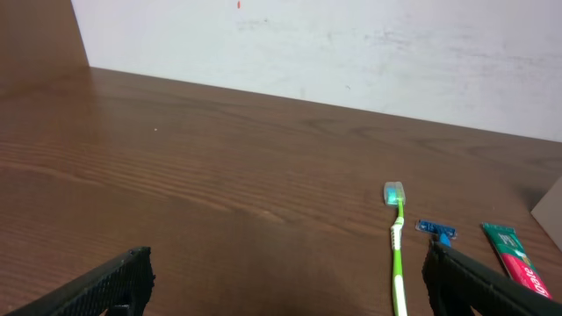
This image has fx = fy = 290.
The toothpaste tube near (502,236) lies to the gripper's right.
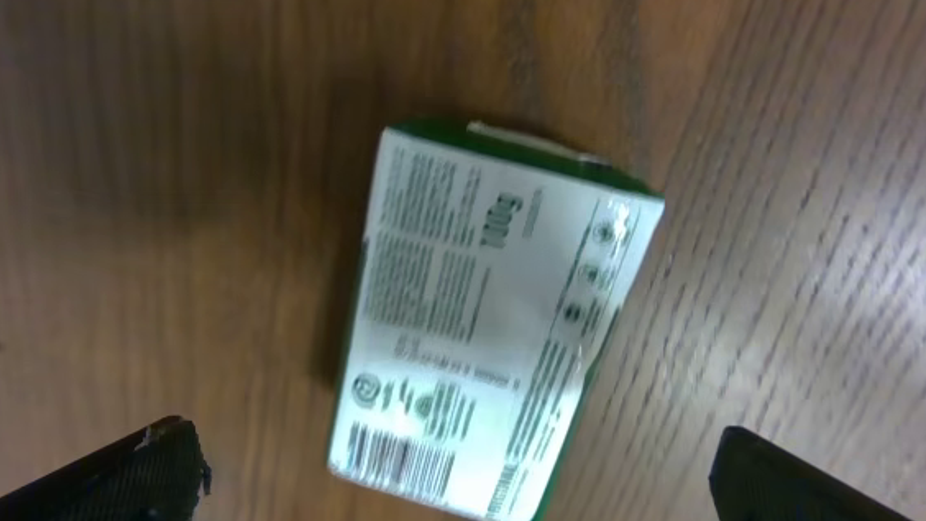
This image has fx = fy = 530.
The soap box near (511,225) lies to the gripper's right.
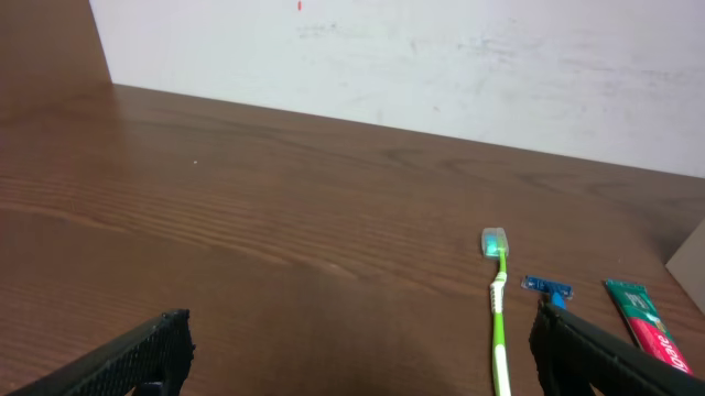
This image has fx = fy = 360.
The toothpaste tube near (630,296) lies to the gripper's right.
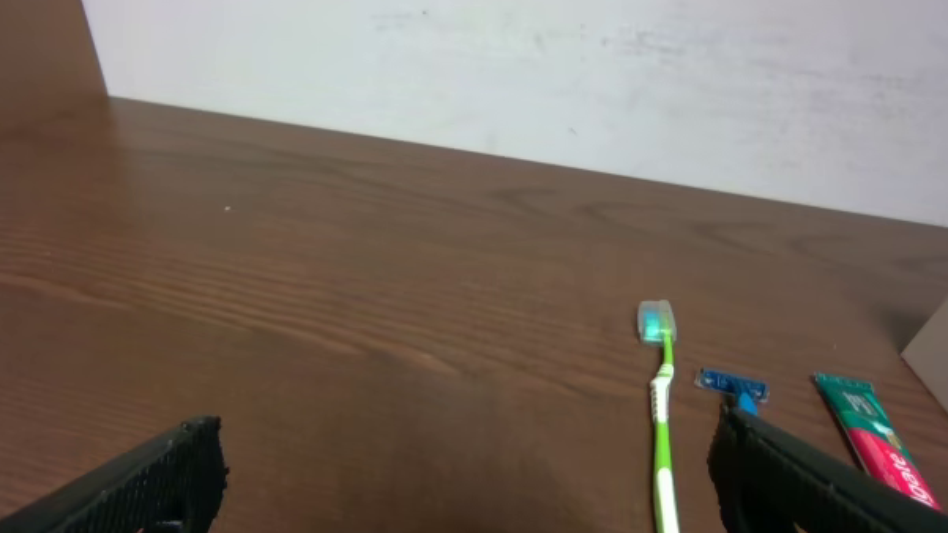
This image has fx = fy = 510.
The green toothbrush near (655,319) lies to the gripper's right.
